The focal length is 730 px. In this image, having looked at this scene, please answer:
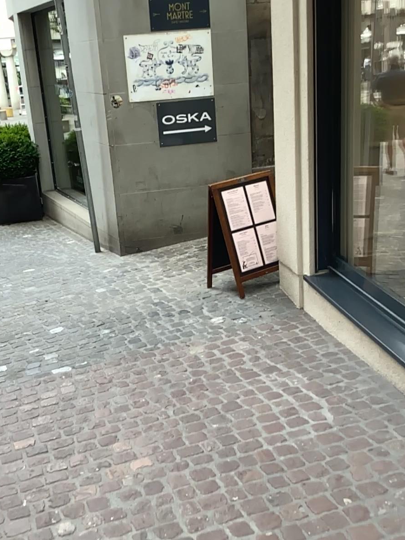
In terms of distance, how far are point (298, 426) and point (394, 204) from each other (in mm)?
1883

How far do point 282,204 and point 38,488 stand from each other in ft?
8.37

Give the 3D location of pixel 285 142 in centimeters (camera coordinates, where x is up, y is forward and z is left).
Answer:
(80, 462, -52)

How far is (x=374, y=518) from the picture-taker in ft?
8.29

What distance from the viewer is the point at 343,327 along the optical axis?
13.6ft

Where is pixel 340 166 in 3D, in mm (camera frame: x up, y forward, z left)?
(640, 4540, -853)

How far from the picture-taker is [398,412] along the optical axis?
3.28 metres

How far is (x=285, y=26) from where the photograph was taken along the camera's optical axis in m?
4.41

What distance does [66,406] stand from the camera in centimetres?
382

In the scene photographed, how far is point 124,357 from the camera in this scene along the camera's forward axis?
4.41 meters

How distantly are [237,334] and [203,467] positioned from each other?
169 centimetres

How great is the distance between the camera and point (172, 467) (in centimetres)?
305

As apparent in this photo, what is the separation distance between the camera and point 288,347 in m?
4.29

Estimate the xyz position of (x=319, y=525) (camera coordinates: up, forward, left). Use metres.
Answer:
(-0.90, 2.53, -0.41)

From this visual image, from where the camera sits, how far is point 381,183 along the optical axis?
4.54m
